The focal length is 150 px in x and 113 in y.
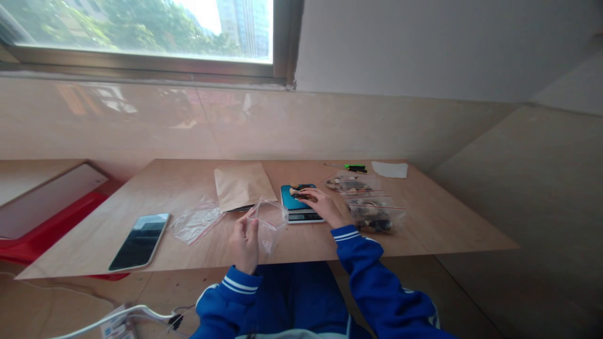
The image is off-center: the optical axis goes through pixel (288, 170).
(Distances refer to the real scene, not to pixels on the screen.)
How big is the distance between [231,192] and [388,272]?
452 millimetres

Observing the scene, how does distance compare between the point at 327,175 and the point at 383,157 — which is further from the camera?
the point at 383,157

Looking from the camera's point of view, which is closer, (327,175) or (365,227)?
(365,227)

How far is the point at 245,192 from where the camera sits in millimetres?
489

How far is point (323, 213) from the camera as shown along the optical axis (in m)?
0.371

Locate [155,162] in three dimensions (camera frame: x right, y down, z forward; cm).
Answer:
(-57.8, -4.8, 65.6)

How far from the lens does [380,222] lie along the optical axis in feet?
1.399

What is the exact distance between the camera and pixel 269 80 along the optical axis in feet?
1.553

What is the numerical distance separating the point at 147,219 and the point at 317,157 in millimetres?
668

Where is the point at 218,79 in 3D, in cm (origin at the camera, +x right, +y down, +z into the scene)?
(-21.2, -36.7, 45.8)

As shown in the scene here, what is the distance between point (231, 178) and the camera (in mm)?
531

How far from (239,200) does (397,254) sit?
461 millimetres

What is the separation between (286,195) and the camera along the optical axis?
1.632 feet

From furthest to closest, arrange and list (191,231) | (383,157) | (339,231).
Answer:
(383,157)
(191,231)
(339,231)

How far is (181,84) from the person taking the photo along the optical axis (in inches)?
18.05

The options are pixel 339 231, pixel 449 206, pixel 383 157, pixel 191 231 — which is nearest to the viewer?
pixel 339 231

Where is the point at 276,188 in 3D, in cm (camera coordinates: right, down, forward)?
(-4.3, 9.0, 57.3)

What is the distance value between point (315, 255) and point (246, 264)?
0.181m

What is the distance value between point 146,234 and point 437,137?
1.157 metres

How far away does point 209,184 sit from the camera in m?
0.573

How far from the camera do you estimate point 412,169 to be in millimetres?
709

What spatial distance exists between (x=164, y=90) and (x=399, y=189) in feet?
11.440

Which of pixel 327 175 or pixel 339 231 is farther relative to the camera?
pixel 327 175
